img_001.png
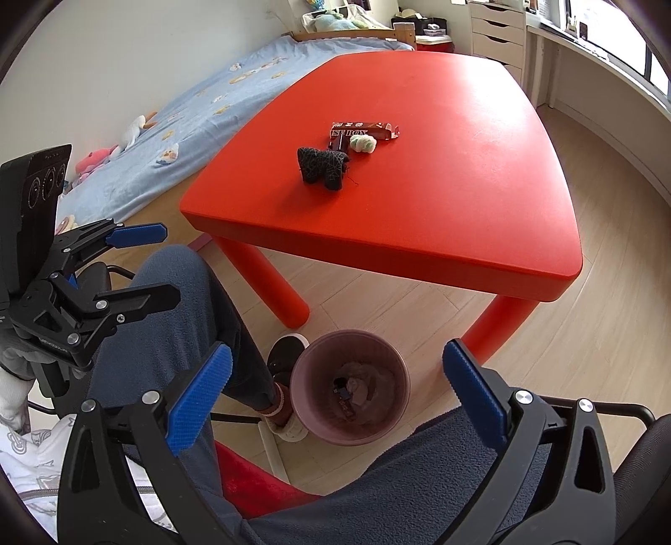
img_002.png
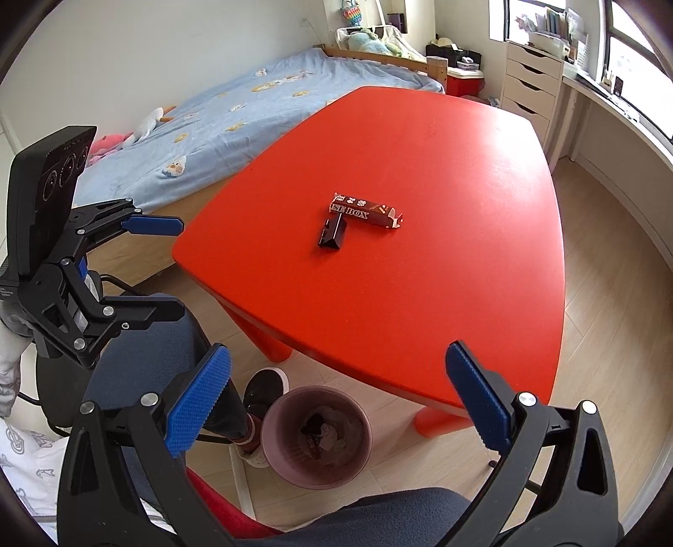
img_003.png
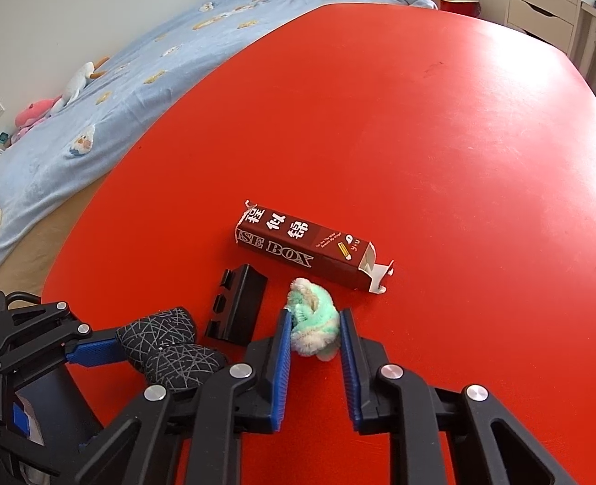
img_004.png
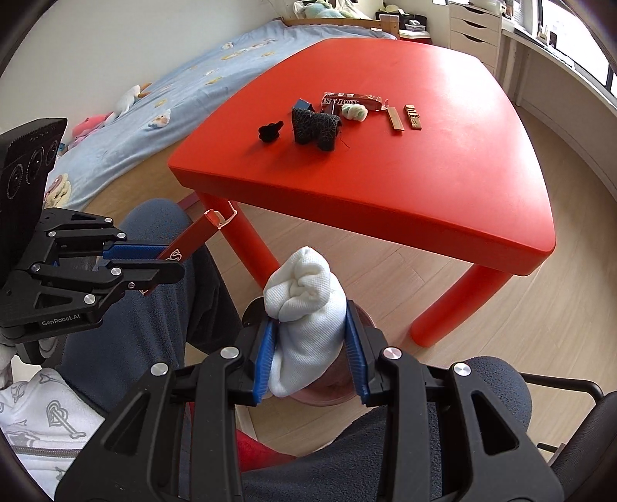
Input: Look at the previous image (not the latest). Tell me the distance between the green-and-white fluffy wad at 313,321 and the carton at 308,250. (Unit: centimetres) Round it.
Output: Approximately 4 centimetres
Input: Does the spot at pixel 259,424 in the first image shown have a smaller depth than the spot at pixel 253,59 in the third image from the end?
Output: Yes
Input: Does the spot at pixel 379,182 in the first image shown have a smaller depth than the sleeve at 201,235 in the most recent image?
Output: No
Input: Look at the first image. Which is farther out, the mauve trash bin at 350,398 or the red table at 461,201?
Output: The mauve trash bin
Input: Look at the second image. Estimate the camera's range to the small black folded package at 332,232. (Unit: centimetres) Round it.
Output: Approximately 29 centimetres
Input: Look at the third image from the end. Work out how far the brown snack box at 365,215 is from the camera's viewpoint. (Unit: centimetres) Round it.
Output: Approximately 30 centimetres
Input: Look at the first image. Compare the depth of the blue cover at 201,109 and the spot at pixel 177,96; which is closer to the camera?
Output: The blue cover at 201,109
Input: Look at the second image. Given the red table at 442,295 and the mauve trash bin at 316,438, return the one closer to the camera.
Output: The red table
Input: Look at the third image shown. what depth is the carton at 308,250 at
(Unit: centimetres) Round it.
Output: Approximately 14 centimetres
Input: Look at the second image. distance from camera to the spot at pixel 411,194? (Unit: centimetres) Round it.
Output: Approximately 33 centimetres
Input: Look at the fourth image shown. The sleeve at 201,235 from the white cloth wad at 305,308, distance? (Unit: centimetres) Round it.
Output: Approximately 9 centimetres
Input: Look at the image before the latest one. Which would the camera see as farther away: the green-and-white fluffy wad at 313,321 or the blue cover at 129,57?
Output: The blue cover
